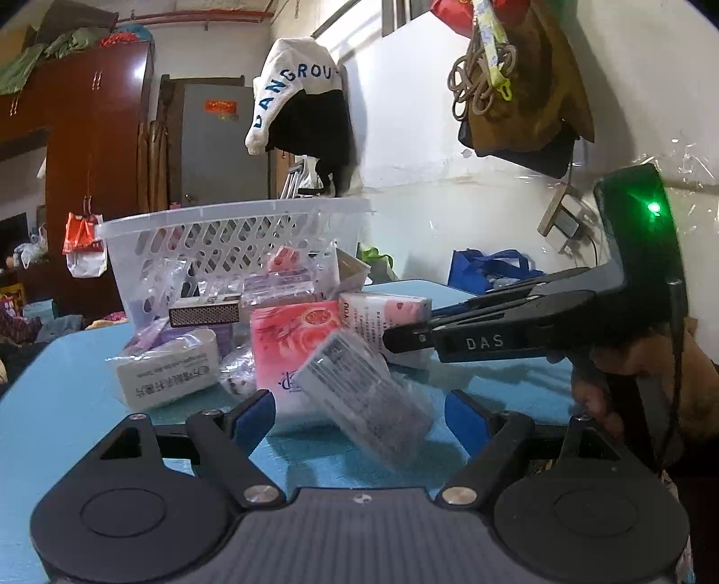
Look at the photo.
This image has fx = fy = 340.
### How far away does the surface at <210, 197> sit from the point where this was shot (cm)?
242.2

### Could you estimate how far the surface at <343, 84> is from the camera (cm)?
135.0

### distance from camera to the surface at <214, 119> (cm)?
221.6

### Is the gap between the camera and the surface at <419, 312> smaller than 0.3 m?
Yes

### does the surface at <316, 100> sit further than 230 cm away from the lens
No

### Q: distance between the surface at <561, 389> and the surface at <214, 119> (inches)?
116.4

